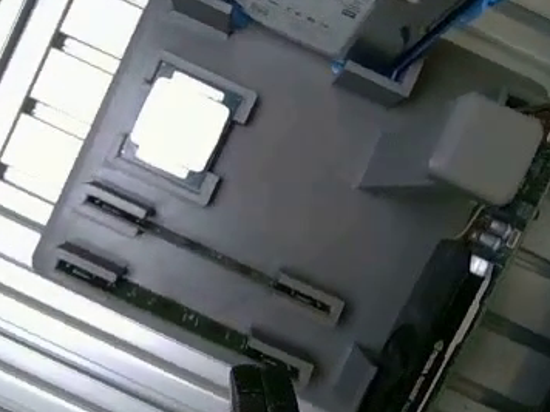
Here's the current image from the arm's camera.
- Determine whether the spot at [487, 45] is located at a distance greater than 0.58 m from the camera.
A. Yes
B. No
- B. No
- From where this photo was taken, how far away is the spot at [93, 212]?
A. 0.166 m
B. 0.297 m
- B. 0.297 m
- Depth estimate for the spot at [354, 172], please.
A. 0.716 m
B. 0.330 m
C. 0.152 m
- B. 0.330 m
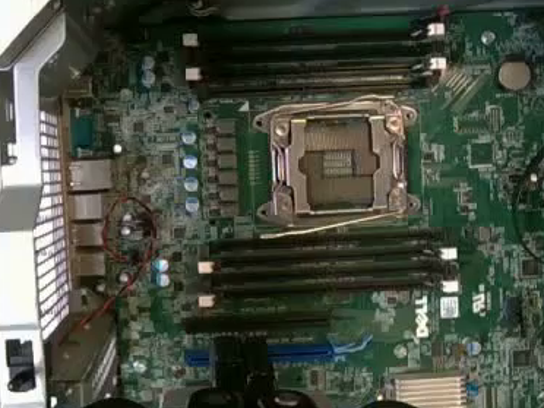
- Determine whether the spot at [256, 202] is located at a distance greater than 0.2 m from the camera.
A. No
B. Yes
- B. Yes
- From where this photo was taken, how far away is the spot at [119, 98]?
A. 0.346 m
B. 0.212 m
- A. 0.346 m
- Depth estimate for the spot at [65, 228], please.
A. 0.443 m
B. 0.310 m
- B. 0.310 m
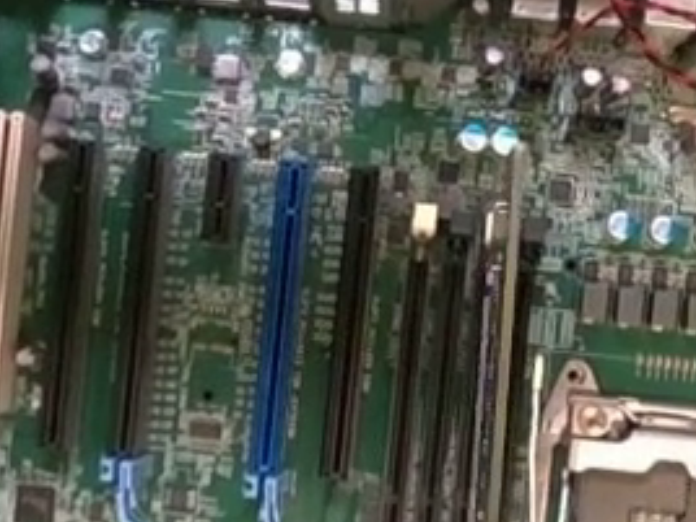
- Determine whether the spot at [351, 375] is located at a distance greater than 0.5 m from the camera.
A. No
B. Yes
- A. No
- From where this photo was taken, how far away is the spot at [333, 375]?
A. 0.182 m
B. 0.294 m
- B. 0.294 m
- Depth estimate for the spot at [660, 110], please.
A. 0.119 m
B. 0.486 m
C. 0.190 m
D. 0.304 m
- D. 0.304 m
